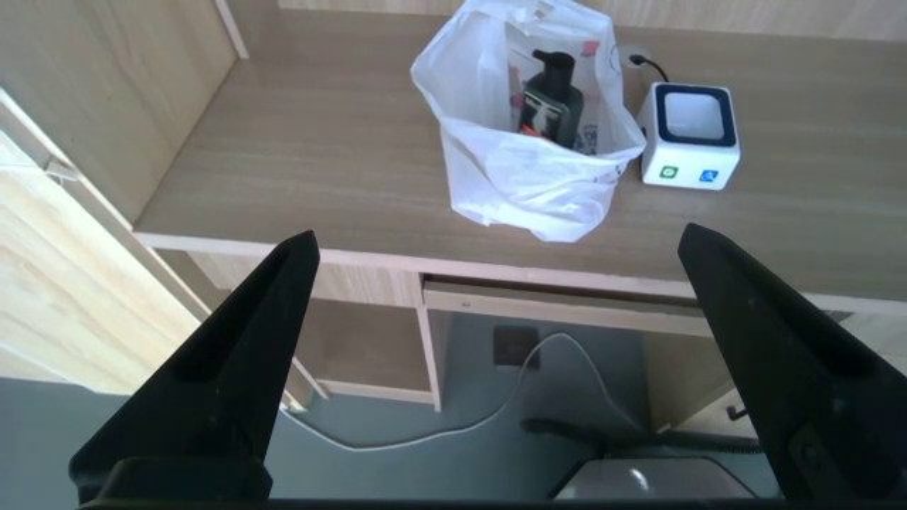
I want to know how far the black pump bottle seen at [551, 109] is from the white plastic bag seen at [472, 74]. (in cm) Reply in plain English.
About 15.0 centimetres, straight-line.
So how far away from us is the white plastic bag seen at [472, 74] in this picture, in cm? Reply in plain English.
Maybe 58.8 centimetres.
